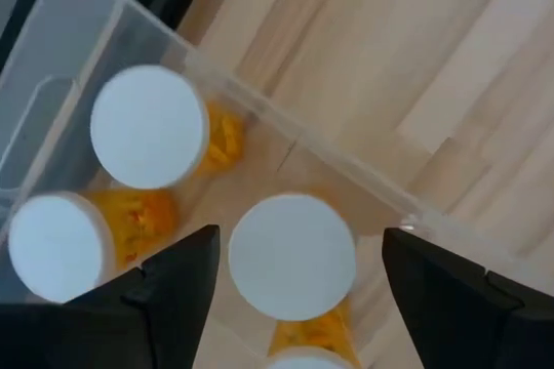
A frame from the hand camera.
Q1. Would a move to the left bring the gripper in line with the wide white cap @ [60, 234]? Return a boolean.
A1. true

